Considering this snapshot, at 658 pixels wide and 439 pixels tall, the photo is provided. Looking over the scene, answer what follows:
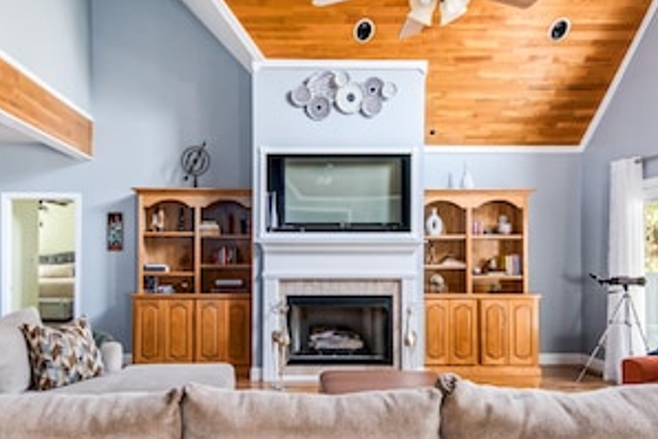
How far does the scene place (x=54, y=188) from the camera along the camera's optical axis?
6.31 m

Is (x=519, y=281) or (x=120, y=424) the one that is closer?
(x=120, y=424)

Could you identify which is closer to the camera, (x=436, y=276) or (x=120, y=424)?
(x=120, y=424)

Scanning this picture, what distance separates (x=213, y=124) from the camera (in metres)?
6.55

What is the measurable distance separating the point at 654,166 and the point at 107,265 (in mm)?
5496

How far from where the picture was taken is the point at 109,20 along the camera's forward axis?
6557 millimetres

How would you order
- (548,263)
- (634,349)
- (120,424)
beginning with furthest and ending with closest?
(548,263) → (634,349) → (120,424)

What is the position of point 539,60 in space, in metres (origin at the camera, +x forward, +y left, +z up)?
(6.06, -2.02, 1.52)

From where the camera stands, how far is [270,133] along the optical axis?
19.2 ft

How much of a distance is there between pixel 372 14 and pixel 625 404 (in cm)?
469

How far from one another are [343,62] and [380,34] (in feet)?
1.44

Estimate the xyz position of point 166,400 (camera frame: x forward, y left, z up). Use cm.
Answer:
(140, 39, -44)

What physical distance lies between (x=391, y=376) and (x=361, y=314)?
2323mm

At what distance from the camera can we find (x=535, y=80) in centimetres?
624

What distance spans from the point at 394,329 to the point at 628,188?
2.56 m

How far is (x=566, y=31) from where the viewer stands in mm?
5793

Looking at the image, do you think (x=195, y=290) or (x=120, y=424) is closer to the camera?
(x=120, y=424)

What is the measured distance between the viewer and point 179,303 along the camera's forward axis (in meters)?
5.91

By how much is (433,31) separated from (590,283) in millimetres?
3239

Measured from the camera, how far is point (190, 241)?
6.51 m

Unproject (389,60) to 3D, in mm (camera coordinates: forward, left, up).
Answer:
(5945, -562, 1519)

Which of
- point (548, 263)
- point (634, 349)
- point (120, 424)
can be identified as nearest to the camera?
point (120, 424)

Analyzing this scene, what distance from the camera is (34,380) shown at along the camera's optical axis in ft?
10.5
